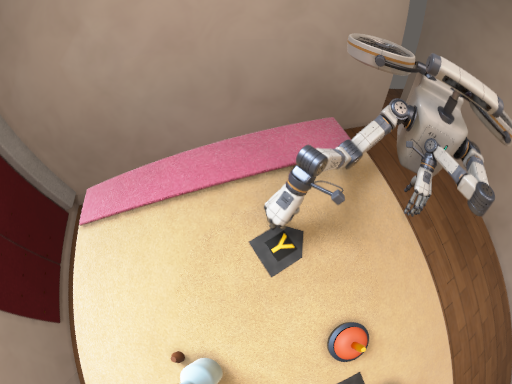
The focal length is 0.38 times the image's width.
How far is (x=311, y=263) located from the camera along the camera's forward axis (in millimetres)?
523

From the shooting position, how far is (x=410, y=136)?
55.7 centimetres

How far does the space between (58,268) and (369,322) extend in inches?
93.53

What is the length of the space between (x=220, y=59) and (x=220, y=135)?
649 millimetres

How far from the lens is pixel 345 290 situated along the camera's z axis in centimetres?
46.6

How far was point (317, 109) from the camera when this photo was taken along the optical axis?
60.27 inches

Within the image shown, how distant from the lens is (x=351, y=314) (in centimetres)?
42.6

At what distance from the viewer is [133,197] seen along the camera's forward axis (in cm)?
69.6

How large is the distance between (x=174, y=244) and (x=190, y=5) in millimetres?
1197

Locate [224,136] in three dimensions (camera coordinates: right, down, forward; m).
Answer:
(-0.263, -0.463, 1.567)

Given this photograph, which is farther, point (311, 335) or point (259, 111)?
point (259, 111)

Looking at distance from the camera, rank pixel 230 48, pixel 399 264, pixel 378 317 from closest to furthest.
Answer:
pixel 378 317
pixel 399 264
pixel 230 48

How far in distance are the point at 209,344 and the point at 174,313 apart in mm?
142

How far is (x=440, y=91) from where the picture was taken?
446 mm

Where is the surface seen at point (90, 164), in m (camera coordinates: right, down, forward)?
(-1.525, -0.253, 1.328)

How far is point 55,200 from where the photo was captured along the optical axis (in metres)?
1.238

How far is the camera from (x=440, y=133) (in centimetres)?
44.5

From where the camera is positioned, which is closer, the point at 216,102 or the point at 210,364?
the point at 210,364

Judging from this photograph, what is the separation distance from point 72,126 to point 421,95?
211.3 cm

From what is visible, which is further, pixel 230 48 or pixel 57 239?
pixel 57 239

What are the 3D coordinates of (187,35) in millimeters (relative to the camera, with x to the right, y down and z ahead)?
(-397, -906, 823)

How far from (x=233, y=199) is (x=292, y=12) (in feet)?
3.824

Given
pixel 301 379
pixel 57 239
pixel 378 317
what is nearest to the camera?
pixel 301 379
